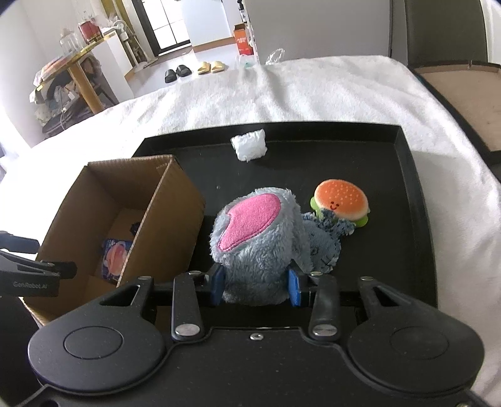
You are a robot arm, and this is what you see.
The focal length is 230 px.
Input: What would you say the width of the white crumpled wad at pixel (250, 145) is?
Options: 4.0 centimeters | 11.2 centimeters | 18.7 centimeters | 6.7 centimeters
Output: 4.0 centimeters
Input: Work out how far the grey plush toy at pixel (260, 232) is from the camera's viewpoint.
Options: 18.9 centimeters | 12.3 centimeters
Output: 12.3 centimeters
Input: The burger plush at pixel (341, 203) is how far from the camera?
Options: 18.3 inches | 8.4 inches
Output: 8.4 inches
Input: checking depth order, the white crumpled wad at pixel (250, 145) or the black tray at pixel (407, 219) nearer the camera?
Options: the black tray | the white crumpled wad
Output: the black tray
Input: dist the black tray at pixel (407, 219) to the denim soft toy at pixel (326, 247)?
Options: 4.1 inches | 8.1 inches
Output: 4.1 inches
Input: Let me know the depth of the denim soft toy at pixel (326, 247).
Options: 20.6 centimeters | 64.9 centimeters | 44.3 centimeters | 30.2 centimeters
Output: 20.6 centimeters
